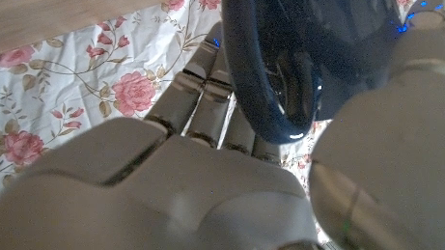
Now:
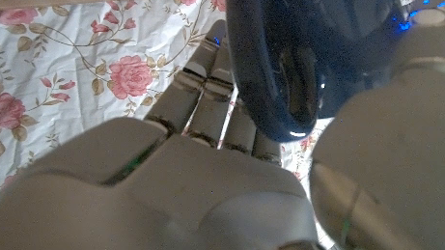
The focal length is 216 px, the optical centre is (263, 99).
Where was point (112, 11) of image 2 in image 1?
[104, 32]
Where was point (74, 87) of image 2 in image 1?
[84, 113]
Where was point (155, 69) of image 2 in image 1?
[156, 80]
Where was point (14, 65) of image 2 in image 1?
[24, 103]
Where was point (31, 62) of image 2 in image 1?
[38, 98]
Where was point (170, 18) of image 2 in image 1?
[161, 28]
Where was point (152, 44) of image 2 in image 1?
[149, 57]
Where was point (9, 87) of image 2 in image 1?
[24, 125]
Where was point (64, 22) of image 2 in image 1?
[60, 53]
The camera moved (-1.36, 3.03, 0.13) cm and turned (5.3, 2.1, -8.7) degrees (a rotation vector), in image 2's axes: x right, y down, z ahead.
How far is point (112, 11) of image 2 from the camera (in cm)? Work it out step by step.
In image 1: (104, 32)
Lens distortion: small, but non-square pixels can throw off triangulation
Depth ≈ 42.9 cm
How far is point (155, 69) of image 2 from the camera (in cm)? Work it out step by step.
In image 1: (156, 80)
Lens distortion: small
Corrected for the turn = (156, 80) rotated by (-5.3, -2.1, 8.7) degrees = (149, 83)
Shift in y = 83 − 69 = 14 px
Pixels from centre = 83 − 99 = -16 px
Depth = (focal length × move down − pixels from centre × move ahead) ÷ shift = (216 × 3.03 − (-16) × 0.13) ÷ 14 = (654.48 − (-2.08)) ÷ 14 = 656.56 ÷ 14 = 46.9 cm
